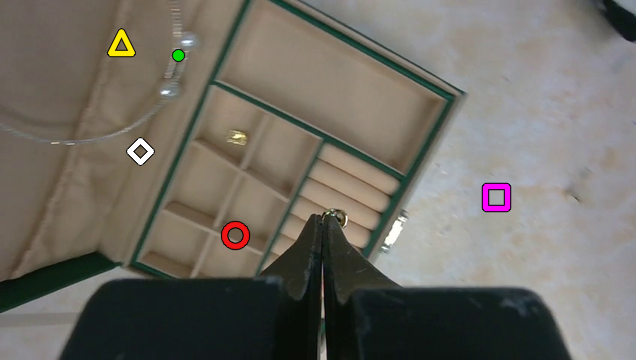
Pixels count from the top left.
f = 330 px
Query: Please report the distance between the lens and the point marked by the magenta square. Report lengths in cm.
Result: Its depth is about 30.4 cm.
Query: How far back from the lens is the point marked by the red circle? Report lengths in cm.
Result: Maybe 24.3 cm.
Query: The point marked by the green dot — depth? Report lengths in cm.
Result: It's roughly 20.0 cm from the lens.
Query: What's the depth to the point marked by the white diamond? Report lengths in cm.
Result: It's 22.1 cm away.
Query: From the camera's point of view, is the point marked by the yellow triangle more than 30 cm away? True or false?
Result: False
